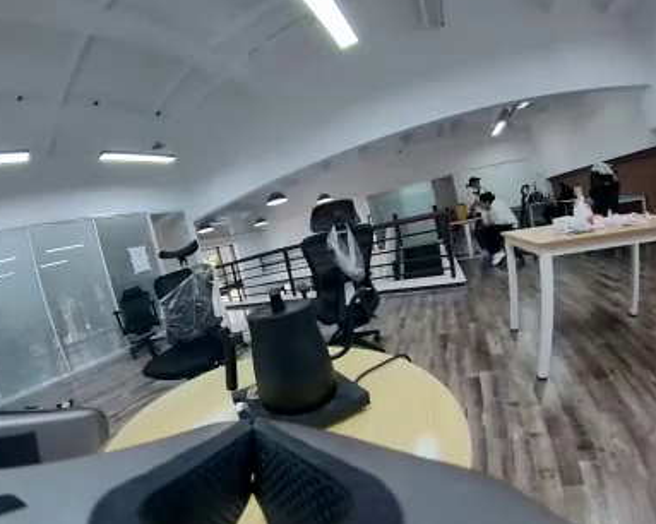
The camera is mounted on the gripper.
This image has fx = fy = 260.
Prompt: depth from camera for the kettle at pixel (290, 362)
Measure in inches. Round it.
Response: 14 inches from the camera.

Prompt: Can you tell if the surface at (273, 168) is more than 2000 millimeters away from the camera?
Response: yes

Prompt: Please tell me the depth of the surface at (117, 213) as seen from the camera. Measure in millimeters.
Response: 3515 millimeters from the camera.

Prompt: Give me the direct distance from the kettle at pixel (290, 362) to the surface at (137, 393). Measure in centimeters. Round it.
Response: Approximately 240 centimeters.

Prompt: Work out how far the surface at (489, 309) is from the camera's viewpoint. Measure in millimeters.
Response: 2516 millimeters, roughly.

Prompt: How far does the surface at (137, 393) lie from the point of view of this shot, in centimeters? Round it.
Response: It's about 174 centimeters away.

